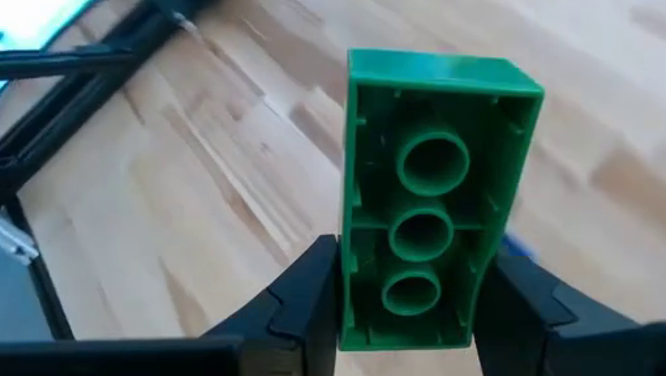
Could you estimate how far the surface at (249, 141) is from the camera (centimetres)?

45.0

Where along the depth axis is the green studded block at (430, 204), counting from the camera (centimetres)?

8.2

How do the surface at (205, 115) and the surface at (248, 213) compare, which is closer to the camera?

surface at (248, 213)

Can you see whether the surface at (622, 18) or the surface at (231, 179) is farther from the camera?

surface at (231, 179)

